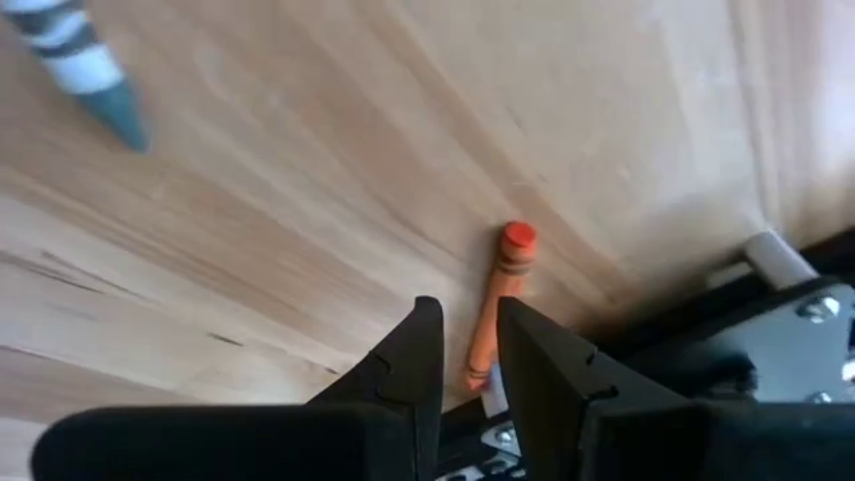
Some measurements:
When swapping the orange crayon at (517, 245) and the grey-blue crayon at (51, 22), which object travels toward the left of the frame: the orange crayon at (517, 245) or the grey-blue crayon at (51, 22)?
=> the orange crayon
If you pull the grey-blue crayon at (51, 22) toward the centre of the photo, on which side of it are you, right or left?
=> right
With y measured upward from the image's bottom edge, which of the grey-blue crayon at (51, 22) or the orange crayon at (517, 245) comes first when sorting by y ascending?
=> the orange crayon
